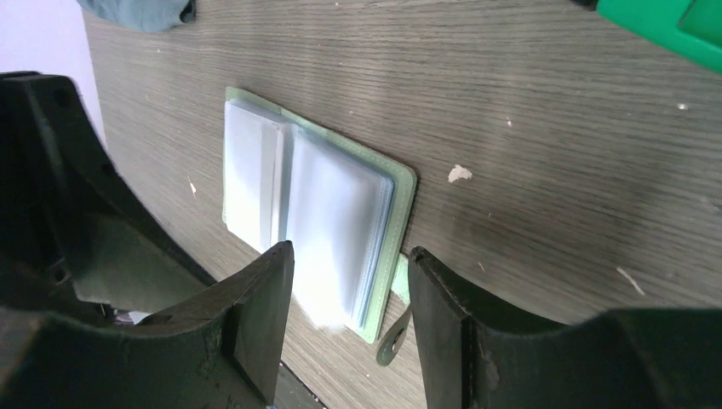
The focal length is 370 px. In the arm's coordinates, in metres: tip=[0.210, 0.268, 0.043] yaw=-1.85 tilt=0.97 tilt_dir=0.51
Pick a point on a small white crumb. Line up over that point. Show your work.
Small white crumb: at (620, 270)
Going straight down, the gripper lands at: (398, 236)
Gap right in the image ~ 0.085 m
Gap up in the image ~ 0.009 m, after correcting for the viewing angle (in raw pixels, the point is below the landing spot)
Image right, in the arm's axes = (cos(yaw), sin(yaw)) = (cos(-1.85), sin(-1.85)) = (-0.276, -0.961)
Image up, in the arm's axes = (-sin(yaw), cos(yaw)) = (0.961, -0.276)
Move = gap right * image right + gap up * image up = 0.085 * (-0.276, -0.961) + 0.009 * (0.961, -0.276) = (-0.015, -0.084) m
Target = tip + move = (0.210, 0.268) + (-0.015, -0.084) = (0.195, 0.184) m
Length of the move = sqrt((-0.015)**2 + (-0.084)**2) = 0.085 m
Lined up before the move (within 0.02 m)? 0.085 >= 0.02, so no
